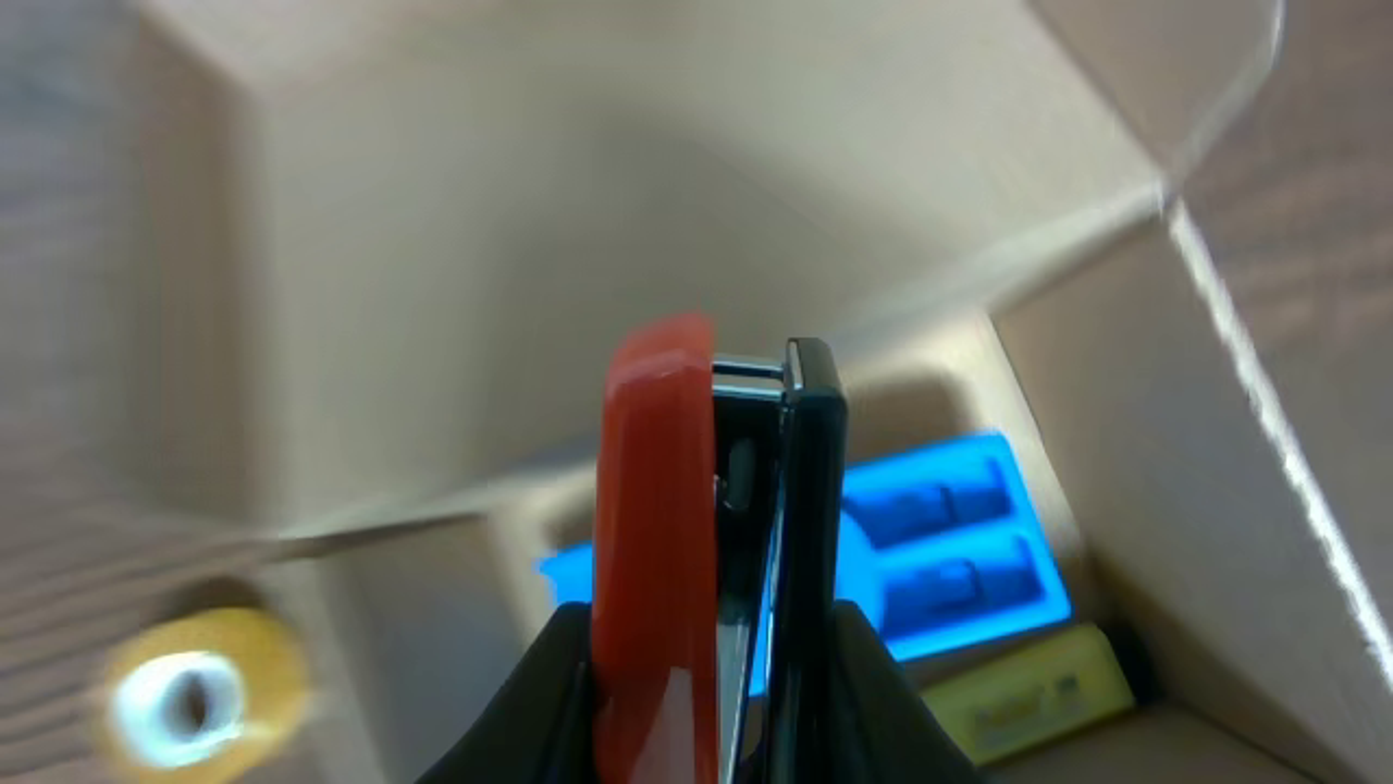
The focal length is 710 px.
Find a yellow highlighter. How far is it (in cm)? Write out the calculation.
Location: (1052, 687)
Edge pixels: (1023, 650), (1057, 735)
Size in the image = sqrt((1057 - 1023)**2 + (735 - 650)**2) = 92 px
True size ~ 2.5 cm
Depth = focal length * true size / size in the image = 710 * 2.5 / 92 = 19.3 cm
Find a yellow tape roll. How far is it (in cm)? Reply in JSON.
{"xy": [205, 684], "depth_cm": 22.6}
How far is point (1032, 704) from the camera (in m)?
0.205
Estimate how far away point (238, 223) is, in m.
0.249
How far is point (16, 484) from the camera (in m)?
0.244
